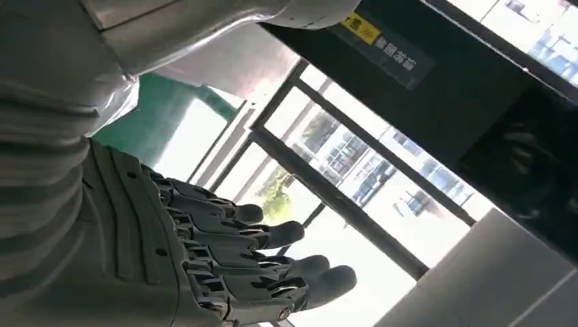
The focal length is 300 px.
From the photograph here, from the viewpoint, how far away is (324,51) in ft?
1.42

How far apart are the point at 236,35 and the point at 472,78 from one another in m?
0.40

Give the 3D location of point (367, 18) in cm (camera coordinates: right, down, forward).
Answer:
(11.0, -20.7, 41.1)

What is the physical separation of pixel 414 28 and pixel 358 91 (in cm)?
10.9

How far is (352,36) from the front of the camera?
41.9cm

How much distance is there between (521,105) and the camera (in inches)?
14.28

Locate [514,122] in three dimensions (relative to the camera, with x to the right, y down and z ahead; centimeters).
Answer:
(28.3, -5.4, 36.6)

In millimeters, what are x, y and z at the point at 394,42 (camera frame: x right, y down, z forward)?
(144, -169, 402)

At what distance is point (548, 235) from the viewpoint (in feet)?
1.21

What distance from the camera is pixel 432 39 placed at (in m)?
0.39

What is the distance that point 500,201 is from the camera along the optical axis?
38.0cm

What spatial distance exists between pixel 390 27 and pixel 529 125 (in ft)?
0.71

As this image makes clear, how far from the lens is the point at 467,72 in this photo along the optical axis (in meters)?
0.38

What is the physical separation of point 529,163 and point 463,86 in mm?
126

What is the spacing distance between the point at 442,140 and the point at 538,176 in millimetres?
120

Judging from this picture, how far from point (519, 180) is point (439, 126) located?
11.8 cm

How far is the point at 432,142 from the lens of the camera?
397mm

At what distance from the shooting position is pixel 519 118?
0.36 m
